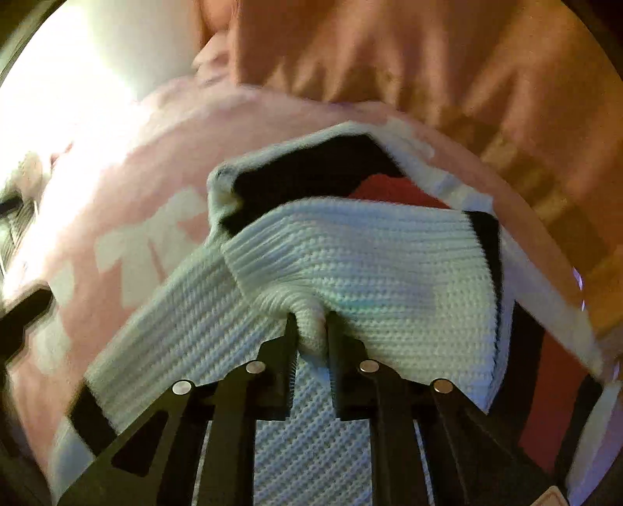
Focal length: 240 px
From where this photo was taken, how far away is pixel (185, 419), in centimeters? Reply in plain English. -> Pixel (185, 419) lies at roughly 5.1 cm from the camera.
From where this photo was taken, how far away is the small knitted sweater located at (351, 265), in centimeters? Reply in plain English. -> The small knitted sweater located at (351, 265) lies at roughly 11.3 cm from the camera.
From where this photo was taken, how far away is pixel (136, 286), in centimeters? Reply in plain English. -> Pixel (136, 286) lies at roughly 10.9 cm from the camera.
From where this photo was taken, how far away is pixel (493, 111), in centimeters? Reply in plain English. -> Pixel (493, 111) lies at roughly 19.8 cm from the camera.
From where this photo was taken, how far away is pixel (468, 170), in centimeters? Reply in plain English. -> Pixel (468, 170) lies at roughly 21.6 cm from the camera.
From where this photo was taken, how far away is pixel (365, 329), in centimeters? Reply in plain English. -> Pixel (365, 329) lies at roughly 11.0 cm from the camera.
